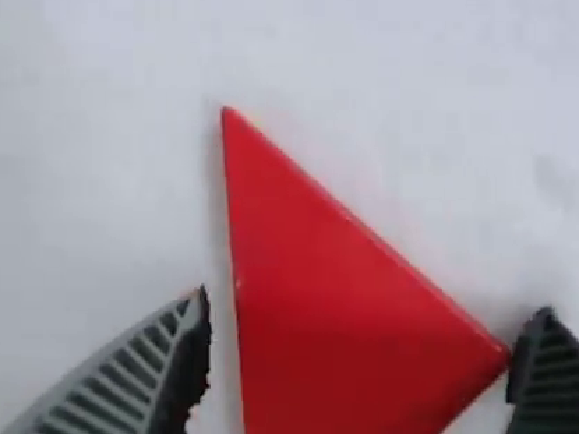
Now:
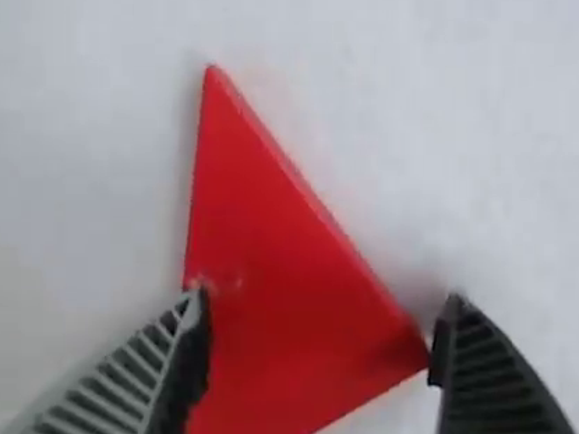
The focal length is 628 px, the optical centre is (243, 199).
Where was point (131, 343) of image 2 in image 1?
on the gripper
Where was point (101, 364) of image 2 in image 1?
on the gripper
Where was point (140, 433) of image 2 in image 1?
on the gripper
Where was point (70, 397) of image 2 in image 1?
on the gripper
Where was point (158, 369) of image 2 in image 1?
on the gripper
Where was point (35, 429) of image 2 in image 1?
on the gripper
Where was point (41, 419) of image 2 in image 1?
on the gripper
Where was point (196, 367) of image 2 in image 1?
on the gripper
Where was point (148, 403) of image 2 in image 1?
on the gripper
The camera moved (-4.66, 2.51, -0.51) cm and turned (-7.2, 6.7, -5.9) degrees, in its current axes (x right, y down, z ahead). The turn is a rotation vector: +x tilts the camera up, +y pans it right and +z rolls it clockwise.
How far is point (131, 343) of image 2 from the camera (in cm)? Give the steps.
Match in image 1: it moves with the camera, so can't triangulate
Depth by eye ≈ 10.8 cm
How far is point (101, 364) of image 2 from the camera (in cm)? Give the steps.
Match in image 1: it moves with the camera, so can't triangulate
Depth by eye ≈ 10.2 cm
